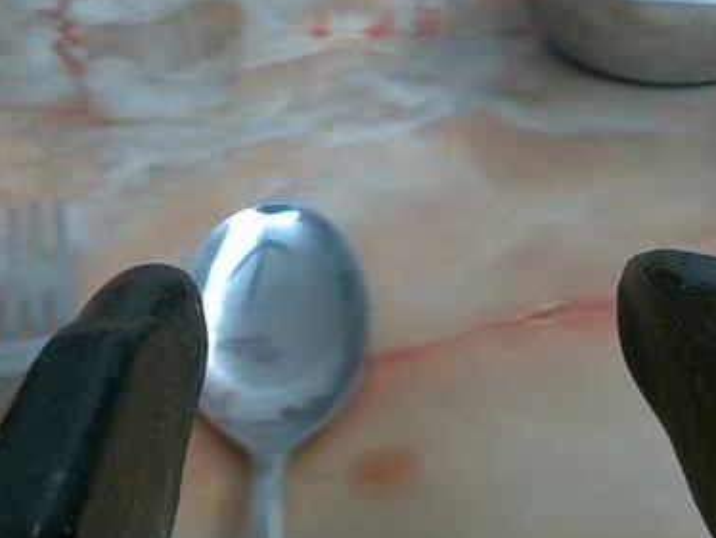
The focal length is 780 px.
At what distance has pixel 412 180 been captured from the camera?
0.684 feet

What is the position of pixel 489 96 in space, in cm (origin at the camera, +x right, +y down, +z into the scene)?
(4.0, -5.3, 23.6)

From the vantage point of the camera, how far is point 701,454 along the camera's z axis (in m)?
0.087

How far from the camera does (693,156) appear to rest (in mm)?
204

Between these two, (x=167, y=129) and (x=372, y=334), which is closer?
(x=372, y=334)

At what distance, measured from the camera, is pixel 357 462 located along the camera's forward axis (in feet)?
0.473

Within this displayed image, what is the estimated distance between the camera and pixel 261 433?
0.149m

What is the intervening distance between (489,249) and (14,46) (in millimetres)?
217

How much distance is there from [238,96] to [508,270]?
0.386ft

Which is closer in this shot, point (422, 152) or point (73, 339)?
point (73, 339)

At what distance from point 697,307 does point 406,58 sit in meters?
0.192

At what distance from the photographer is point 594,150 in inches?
8.31

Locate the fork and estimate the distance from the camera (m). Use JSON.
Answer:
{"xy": [18, 278], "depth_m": 0.191}

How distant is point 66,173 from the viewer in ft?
0.740

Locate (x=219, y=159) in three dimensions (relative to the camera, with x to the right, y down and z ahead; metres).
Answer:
(-0.041, -0.032, 0.224)

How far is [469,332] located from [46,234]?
116mm

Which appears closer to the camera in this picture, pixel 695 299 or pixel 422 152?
pixel 695 299

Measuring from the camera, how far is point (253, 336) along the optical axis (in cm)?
16.2
